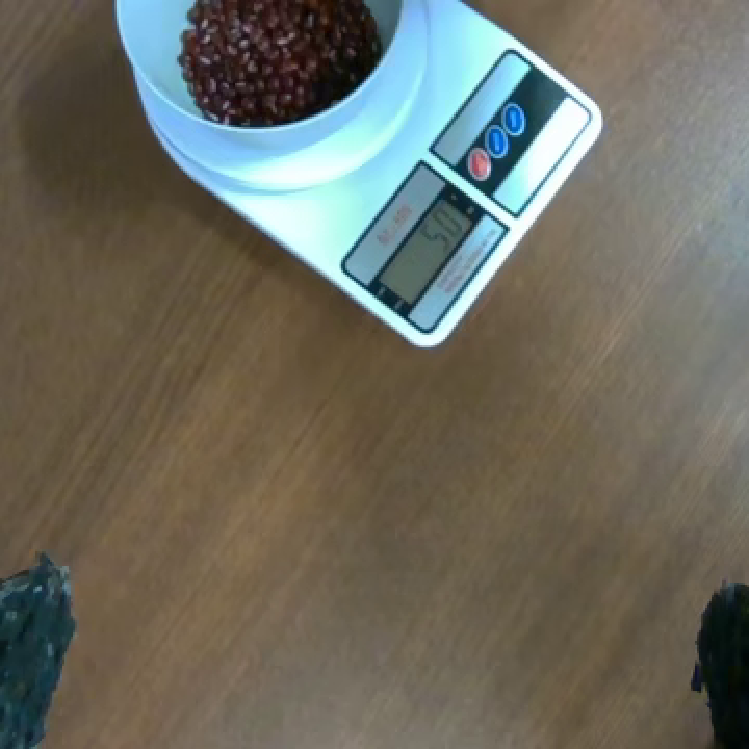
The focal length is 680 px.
> I want to touch the blue button at (512, 115). How should I move, in my own frame? Answer in a sentence.
Go 5.8 cm to the right, 4.1 cm up and 29.0 cm forward.
